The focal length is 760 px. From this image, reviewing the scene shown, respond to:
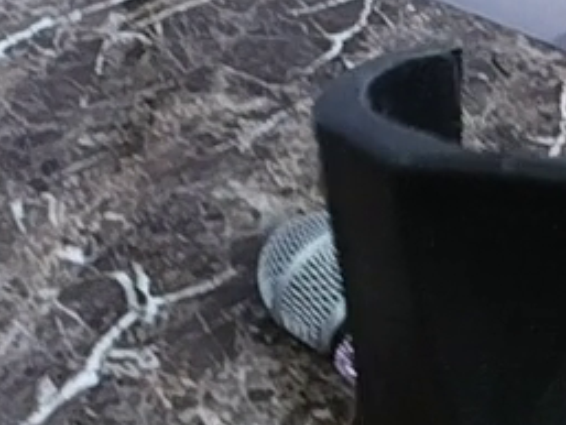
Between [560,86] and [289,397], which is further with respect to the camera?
[560,86]

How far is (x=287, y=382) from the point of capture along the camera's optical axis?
0.29 meters

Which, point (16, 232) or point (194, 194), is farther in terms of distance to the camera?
point (194, 194)

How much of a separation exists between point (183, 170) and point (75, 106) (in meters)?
0.09

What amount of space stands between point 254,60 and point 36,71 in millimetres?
138

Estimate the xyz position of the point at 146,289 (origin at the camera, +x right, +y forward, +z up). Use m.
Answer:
(-0.059, 0.323, -0.032)

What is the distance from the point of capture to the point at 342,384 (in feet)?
0.96

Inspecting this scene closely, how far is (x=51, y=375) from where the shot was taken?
0.28 meters

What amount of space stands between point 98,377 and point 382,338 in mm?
239

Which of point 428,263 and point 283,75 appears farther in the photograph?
point 283,75

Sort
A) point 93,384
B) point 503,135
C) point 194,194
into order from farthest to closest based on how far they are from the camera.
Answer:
point 503,135 → point 194,194 → point 93,384

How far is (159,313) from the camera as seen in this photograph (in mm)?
313

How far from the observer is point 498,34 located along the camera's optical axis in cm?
55.9

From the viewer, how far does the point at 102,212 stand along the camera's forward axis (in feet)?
1.18

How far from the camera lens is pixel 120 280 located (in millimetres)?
326

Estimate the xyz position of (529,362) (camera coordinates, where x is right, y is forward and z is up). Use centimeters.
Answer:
(2.0, 5.8, -1.2)

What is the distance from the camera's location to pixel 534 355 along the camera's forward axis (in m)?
0.06

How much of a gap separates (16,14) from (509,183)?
0.52 metres

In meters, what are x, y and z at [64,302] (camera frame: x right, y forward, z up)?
(-0.094, 0.314, -0.036)

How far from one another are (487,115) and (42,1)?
0.33 m

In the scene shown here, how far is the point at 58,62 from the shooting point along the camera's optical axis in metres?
0.46

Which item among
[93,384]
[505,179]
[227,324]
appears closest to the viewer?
[505,179]

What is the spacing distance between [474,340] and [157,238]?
297 mm
